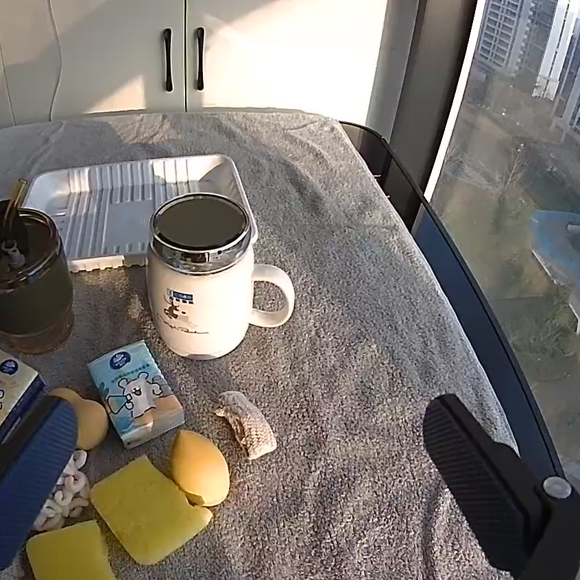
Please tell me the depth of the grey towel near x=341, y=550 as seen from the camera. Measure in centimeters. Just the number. 24.7
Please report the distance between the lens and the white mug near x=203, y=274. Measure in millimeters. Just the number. 298
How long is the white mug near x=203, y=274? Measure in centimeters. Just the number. 13.0
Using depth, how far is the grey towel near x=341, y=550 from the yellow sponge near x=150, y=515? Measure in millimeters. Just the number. 135
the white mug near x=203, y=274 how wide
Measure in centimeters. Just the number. 9.1
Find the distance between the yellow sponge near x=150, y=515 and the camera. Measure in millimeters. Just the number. 241
